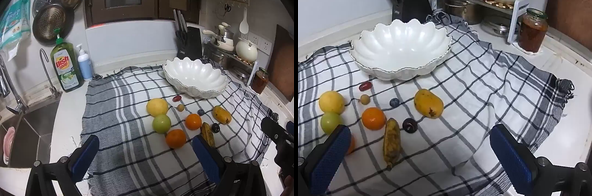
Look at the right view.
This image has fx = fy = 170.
Edge to edge, the mango at pixel (428,103) spans 4.7 centimeters.
Between the mango at pixel (428,103) and the jar at pixel (532,30), the nearer to the camera turns out to be the mango.
Of the spotted banana at pixel (391,142) and the lemon at pixel (331,102), the one farther from the camera is the lemon.
